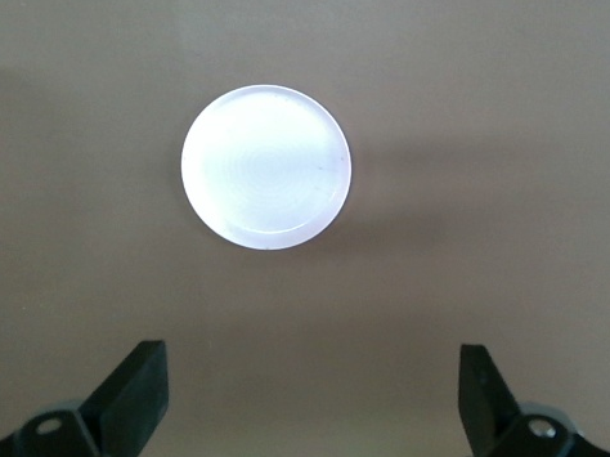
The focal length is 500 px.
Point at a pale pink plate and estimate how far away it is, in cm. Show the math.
Pixel: (267, 166)
Endpoints: (206, 107), (326, 227)
Apparent span = sqrt((326 - 206)^2 + (227 - 107)^2) = 170 px
Actual span ≈ 18.6 cm
Distance = focal length * actual span / apparent span = 500 * 18.6 / 170 = 54.7 cm
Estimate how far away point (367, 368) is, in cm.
62.4
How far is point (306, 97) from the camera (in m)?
0.533
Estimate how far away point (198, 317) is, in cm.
59.9
